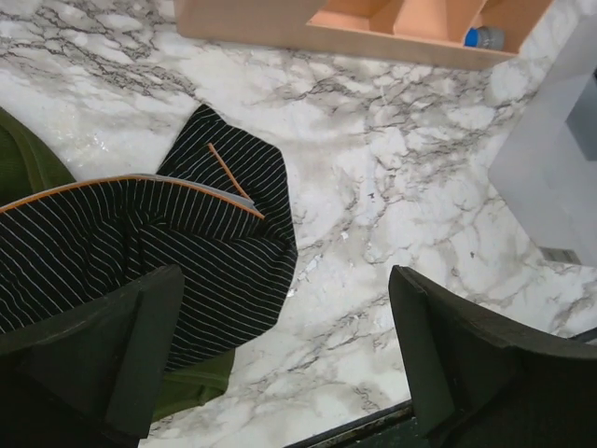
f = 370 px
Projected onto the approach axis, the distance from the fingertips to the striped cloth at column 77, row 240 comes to 4.0 centimetres.
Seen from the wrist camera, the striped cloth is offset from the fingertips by 11.4 centimetres to the left.
